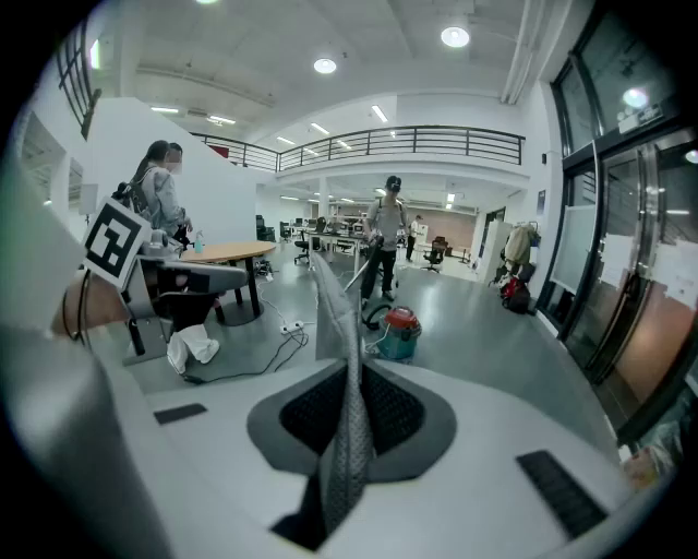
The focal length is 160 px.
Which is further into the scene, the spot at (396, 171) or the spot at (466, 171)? spot at (396, 171)
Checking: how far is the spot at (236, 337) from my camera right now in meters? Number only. 1.3
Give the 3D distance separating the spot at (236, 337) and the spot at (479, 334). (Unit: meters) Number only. 2.6
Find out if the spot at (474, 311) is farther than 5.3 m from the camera No
